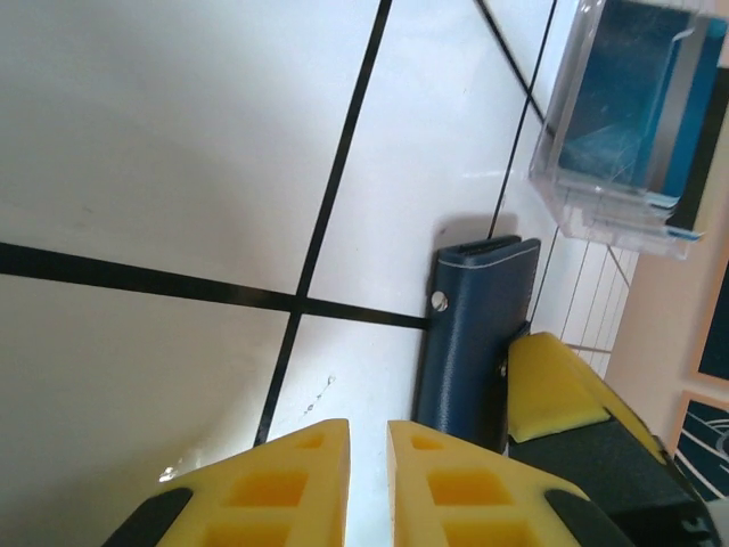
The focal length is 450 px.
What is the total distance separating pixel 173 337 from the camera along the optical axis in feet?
0.258

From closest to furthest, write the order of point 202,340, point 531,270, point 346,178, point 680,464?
point 202,340 → point 346,178 → point 531,270 → point 680,464

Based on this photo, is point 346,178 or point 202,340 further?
point 346,178

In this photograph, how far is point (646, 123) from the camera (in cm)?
19.8

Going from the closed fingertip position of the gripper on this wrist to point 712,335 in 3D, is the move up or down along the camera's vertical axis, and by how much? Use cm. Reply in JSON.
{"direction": "down", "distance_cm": 5.3}

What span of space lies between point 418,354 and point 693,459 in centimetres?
70.8

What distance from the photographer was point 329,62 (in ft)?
0.306

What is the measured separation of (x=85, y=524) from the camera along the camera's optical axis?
7.4cm

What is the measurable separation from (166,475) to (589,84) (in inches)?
8.80

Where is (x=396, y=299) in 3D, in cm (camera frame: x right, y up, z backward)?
(1.0, -0.7, -13.7)

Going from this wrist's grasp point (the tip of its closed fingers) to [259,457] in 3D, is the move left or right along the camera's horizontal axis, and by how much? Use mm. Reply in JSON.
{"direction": "left", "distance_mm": 18}

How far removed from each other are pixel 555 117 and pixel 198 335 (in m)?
0.191

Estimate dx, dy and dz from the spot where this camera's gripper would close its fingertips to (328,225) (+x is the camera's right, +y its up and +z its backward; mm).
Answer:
(-9, 46, -11)

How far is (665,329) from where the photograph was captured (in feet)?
2.227

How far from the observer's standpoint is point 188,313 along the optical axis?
8.0 centimetres

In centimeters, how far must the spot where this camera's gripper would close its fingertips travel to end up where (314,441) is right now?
1.7

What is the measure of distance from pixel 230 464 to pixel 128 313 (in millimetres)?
29

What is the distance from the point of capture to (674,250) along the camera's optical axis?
247mm

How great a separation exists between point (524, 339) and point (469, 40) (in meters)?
0.112

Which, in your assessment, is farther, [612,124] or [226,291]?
[612,124]

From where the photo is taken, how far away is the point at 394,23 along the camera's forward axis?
4.20 inches

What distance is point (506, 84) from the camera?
16.4 centimetres

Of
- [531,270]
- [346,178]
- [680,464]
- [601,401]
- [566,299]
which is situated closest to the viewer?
[346,178]

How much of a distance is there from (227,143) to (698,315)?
2.604ft

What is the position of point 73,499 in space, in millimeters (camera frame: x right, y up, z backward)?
(-46, -36, -71)

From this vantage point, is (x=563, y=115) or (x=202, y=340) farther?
(x=563, y=115)

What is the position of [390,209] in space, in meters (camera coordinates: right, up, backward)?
(0.008, 0.018, -0.123)
